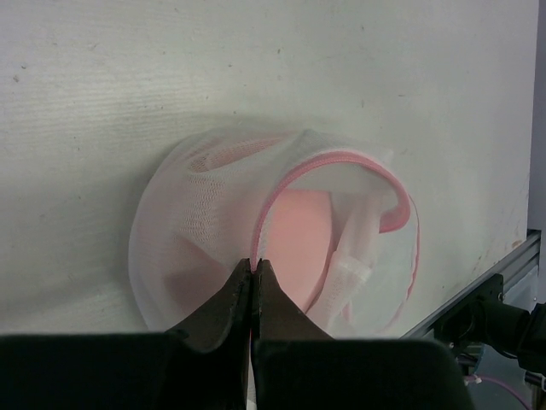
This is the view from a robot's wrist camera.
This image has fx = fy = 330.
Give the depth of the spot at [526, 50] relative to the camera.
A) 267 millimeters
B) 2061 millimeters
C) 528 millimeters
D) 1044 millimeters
C
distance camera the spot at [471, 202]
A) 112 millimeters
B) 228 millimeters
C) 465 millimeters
C
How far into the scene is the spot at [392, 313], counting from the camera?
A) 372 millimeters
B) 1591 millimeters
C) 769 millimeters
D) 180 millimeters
A
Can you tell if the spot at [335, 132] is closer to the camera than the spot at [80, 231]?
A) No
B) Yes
A
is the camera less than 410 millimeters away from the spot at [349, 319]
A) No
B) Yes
B
